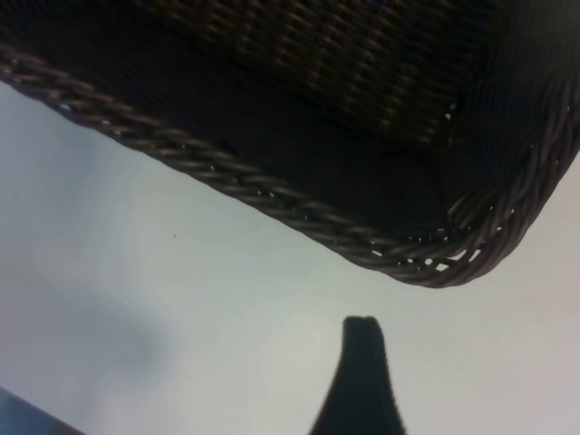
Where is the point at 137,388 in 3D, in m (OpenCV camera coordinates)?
(-0.110, 0.128, 0.332)

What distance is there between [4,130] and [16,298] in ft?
0.410

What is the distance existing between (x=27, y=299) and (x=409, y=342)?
0.902ft

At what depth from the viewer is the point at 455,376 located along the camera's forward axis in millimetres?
293

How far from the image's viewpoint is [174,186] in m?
0.325

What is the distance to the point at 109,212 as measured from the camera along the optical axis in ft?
1.095

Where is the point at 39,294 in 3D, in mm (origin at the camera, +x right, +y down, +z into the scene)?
(-186, 64, 345)

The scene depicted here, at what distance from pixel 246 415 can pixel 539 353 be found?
0.192 meters

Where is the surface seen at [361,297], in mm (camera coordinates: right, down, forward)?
(44, 59, 303)

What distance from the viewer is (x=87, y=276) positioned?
33.8 centimetres

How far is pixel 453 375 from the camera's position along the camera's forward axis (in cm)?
29.3

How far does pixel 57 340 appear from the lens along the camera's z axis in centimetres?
34.3

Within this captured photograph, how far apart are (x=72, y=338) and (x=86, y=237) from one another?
2.92 inches

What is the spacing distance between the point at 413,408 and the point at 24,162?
1.050 feet

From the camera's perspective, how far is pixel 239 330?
31.8 cm

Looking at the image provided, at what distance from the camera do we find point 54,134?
33.9 cm

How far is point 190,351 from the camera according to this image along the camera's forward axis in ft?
1.065
